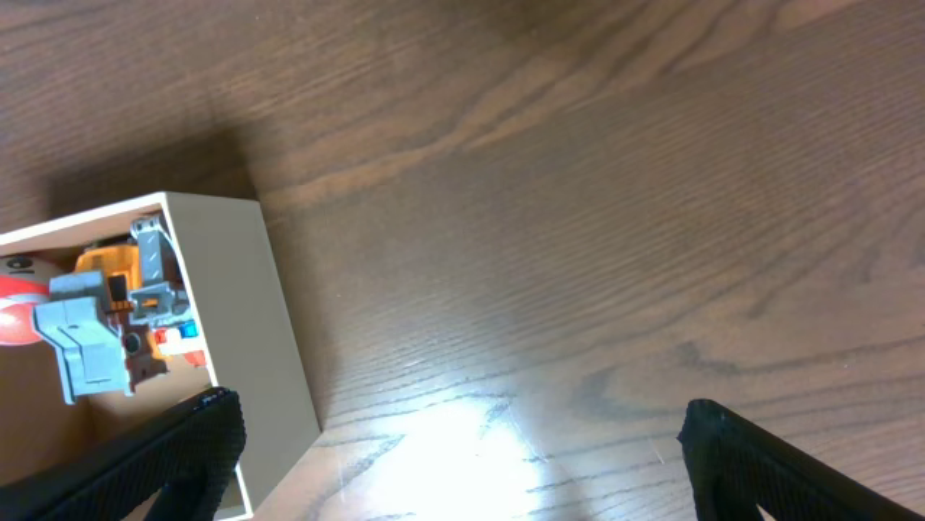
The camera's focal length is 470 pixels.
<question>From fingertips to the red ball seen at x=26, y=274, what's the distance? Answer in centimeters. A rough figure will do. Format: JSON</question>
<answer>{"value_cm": 34}</answer>
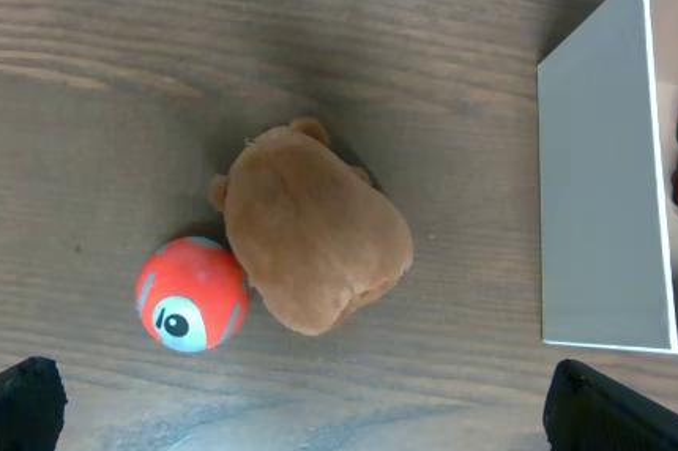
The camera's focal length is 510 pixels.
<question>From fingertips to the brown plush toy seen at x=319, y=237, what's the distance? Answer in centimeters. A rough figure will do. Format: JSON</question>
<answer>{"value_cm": 13}</answer>
